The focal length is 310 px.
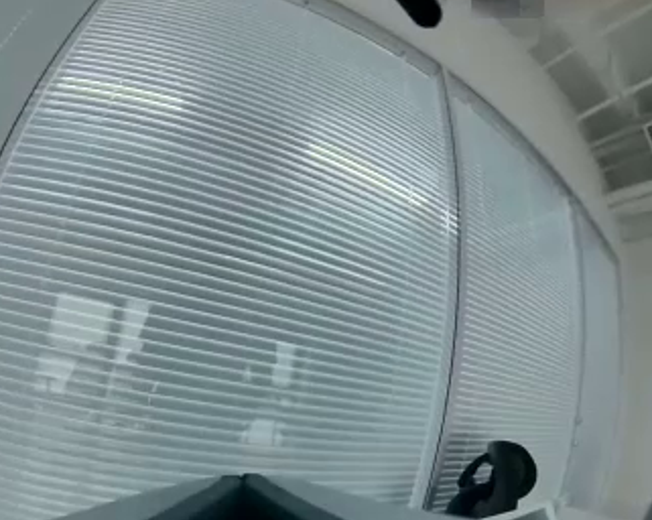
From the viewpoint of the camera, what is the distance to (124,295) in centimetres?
41.7

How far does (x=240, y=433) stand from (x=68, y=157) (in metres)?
0.586

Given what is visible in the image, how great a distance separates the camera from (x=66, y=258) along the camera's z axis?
1.251 ft

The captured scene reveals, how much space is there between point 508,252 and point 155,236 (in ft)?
3.537

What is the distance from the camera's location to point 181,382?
1.396 ft

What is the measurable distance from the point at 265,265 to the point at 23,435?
51.1 centimetres

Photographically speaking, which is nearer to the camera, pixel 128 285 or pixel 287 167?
pixel 128 285

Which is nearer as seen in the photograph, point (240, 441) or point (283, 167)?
point (240, 441)

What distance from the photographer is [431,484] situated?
657mm

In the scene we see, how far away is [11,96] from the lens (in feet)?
1.273

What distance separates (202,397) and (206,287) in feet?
0.621

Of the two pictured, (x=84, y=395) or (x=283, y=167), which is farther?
(x=283, y=167)

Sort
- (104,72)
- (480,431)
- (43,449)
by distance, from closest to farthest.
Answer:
(43,449)
(104,72)
(480,431)

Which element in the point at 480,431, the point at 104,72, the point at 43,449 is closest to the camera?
the point at 43,449

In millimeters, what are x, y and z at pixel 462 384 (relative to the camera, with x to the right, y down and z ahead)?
(378, 314, 776)

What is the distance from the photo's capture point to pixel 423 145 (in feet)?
3.049

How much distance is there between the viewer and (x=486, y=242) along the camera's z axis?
0.976 metres

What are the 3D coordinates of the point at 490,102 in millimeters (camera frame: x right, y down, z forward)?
(714, -686, 1290)

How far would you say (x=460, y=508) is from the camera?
606mm

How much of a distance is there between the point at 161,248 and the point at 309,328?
30.9 cm

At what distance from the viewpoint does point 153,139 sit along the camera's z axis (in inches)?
20.36

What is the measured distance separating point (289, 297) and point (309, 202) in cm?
21.0

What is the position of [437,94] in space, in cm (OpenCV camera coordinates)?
(40.2, -58.4, 108.0)
